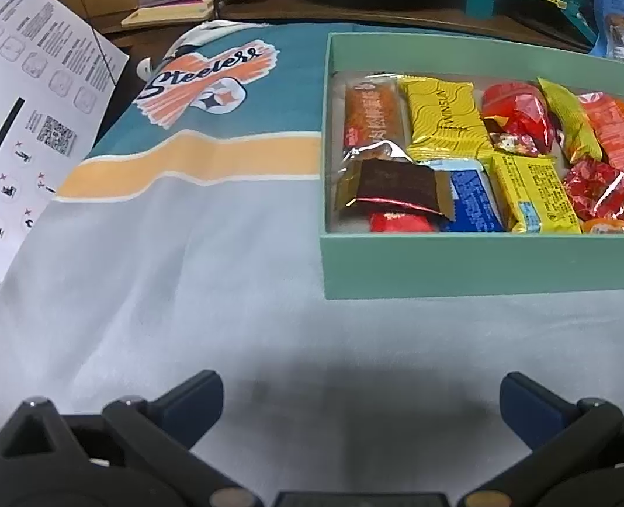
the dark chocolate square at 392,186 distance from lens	0.262 m
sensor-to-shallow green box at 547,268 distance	0.226 m
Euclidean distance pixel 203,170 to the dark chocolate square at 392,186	0.153 m
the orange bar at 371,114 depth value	0.312 m
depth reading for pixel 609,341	0.222 m
